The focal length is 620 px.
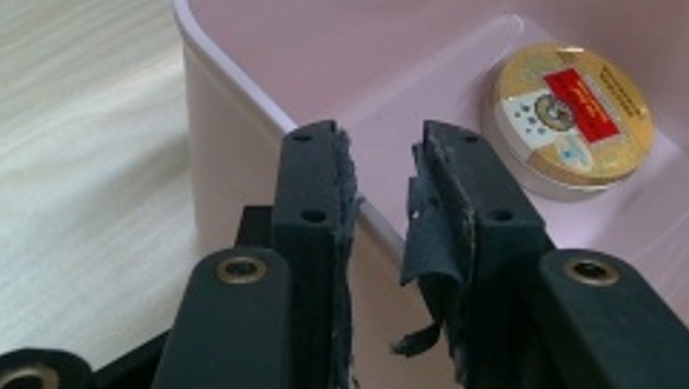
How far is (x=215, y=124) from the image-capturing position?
0.130m

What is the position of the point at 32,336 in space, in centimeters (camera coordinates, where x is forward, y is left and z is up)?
(20.6, 10.3, -4.7)

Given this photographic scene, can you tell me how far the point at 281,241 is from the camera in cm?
7.8

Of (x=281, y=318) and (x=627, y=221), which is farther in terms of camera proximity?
(x=627, y=221)

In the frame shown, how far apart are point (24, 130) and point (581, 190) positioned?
0.734 feet

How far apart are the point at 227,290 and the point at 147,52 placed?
221 mm

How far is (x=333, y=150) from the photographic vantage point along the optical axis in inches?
3.66

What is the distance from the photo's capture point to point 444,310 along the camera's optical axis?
3.34 inches

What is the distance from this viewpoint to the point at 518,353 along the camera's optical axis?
0.265 ft

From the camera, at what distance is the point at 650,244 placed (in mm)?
267

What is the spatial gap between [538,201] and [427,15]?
3.59 inches

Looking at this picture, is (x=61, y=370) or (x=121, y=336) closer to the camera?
(x=61, y=370)

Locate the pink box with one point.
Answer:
[195, 72]

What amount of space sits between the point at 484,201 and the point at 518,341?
0.059 feet

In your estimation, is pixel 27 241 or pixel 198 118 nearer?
pixel 198 118

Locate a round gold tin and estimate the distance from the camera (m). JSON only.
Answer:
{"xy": [570, 118], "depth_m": 0.260}

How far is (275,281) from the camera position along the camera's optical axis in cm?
7.1

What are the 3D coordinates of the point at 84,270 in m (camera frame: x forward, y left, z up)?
(0.219, 0.092, -0.027)

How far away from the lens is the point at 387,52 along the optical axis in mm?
255
